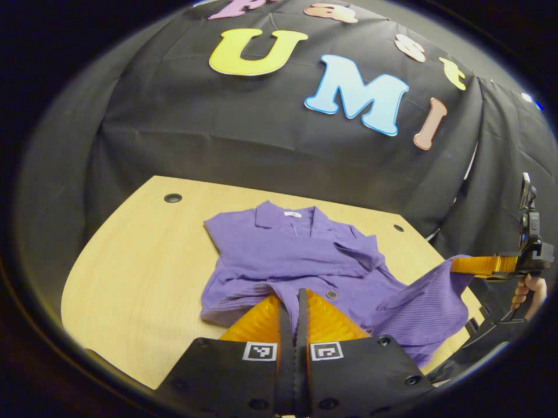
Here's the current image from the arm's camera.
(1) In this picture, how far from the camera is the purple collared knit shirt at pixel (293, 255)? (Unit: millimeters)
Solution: ~392 mm
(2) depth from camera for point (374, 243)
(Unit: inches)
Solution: ~20.3 in
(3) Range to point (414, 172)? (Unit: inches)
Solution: ~28.5 in
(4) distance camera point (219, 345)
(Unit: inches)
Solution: ~2.5 in
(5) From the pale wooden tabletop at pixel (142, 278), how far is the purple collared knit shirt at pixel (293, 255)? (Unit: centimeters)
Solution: ~32.9 cm
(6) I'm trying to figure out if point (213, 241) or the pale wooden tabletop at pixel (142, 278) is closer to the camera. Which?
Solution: The pale wooden tabletop at pixel (142, 278)
